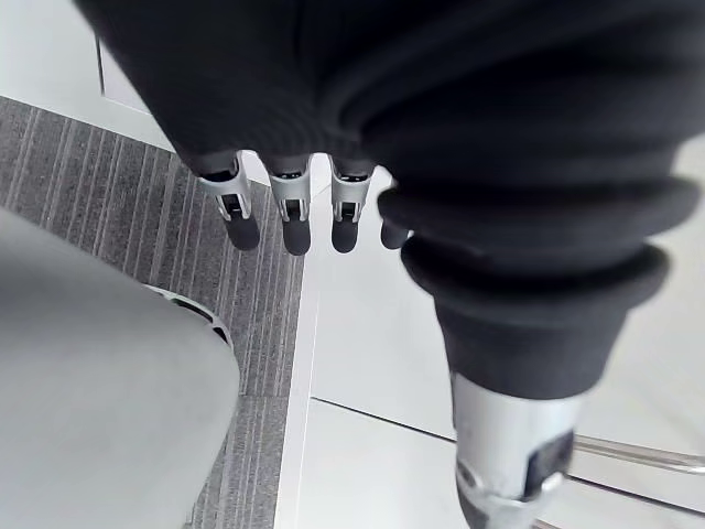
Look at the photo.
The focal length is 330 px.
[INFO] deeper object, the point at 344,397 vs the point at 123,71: The point at 344,397
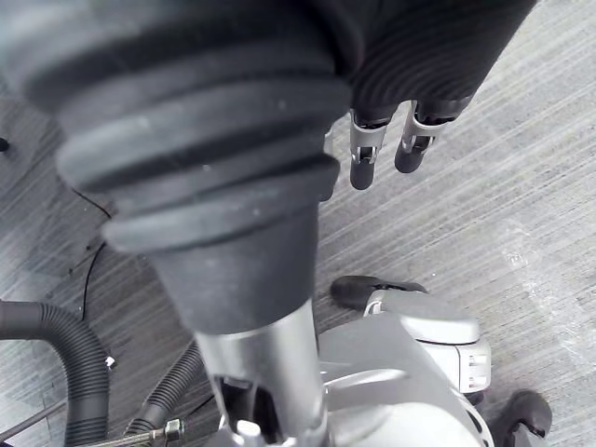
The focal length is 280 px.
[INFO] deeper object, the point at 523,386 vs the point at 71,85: The point at 523,386
